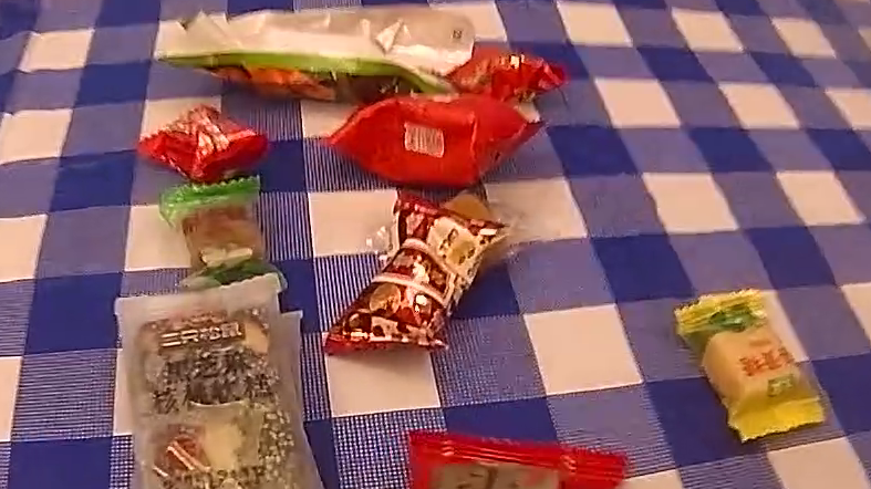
Someone wants to drag the plump red packet located at 408,141 to the red snack packet located at 206,145. Do they drag it right or left in the picture?
Answer:
Left
Would the gripper, opening to 10 millimeters, be wide enough for the plump red packet located at 408,141?
Answer:
No
